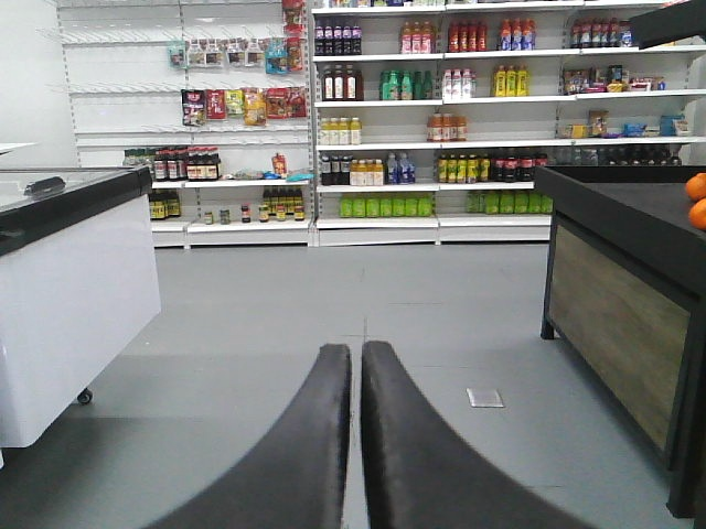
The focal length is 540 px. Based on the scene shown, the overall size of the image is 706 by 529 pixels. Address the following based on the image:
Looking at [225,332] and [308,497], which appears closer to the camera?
[308,497]

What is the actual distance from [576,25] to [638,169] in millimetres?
2043

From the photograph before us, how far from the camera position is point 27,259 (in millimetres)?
1183

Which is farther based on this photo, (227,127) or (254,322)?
(227,127)

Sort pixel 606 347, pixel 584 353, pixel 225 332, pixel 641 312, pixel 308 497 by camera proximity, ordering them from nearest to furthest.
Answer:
pixel 308 497
pixel 641 312
pixel 606 347
pixel 584 353
pixel 225 332

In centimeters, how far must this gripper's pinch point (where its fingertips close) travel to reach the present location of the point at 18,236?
122.7

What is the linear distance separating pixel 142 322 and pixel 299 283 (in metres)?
1.442

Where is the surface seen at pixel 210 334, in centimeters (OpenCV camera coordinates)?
(-64.0, 40.6, 251.4)

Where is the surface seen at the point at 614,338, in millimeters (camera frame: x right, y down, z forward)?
(824, 288, 1702)

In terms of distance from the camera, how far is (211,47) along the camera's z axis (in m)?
3.969

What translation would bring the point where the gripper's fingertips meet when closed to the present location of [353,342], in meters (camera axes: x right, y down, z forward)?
(0.018, 0.392, 2.278)

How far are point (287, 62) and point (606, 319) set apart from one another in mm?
3014

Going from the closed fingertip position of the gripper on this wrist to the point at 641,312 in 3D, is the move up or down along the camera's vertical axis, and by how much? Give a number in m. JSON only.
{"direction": "down", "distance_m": 0.154}

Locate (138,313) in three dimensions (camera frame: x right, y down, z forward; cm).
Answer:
(-67.7, 21.6, 176.0)

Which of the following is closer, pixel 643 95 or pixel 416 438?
pixel 416 438

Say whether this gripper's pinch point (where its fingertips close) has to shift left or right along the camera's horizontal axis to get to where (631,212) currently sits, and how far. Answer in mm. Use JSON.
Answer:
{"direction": "right", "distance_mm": 726}

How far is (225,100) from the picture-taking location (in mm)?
4045

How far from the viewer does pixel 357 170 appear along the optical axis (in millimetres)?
3896

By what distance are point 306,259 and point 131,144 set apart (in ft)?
5.582

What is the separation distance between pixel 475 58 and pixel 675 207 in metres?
2.552

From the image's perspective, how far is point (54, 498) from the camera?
149.4cm

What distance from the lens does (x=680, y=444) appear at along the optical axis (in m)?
1.346

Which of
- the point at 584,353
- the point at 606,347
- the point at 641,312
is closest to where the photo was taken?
the point at 641,312

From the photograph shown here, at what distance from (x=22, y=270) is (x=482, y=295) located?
225.1 centimetres

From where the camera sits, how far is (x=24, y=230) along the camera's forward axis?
1159mm

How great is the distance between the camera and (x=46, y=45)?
151.55 inches

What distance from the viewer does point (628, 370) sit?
1625mm
